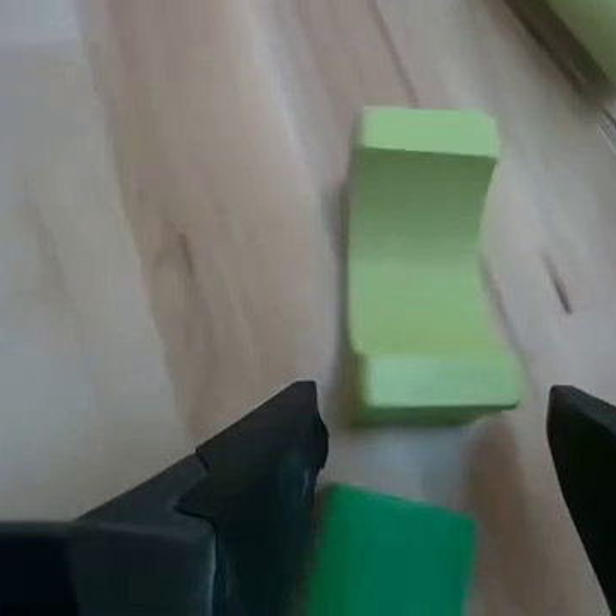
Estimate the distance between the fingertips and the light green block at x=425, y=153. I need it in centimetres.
roughly 5.2cm

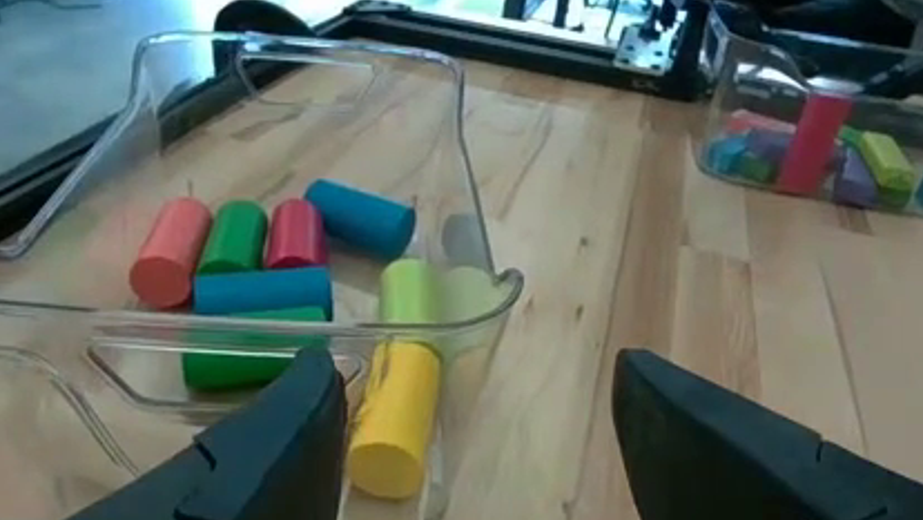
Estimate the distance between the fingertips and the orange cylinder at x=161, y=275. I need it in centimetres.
roughly 27.0cm

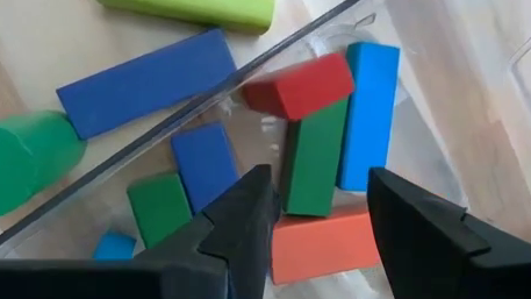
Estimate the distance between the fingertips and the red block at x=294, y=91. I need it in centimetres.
roughly 3.2cm

